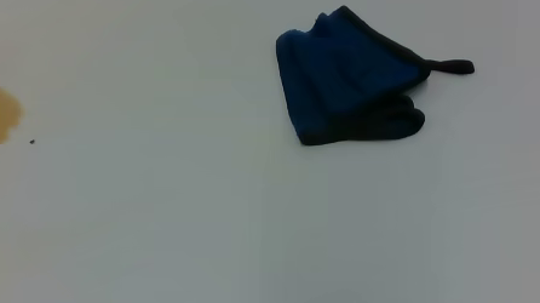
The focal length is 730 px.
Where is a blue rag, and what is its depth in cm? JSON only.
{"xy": [345, 75], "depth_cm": 61.0}
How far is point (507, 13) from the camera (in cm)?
65.5
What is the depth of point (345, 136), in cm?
58.3
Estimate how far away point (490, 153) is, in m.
0.573
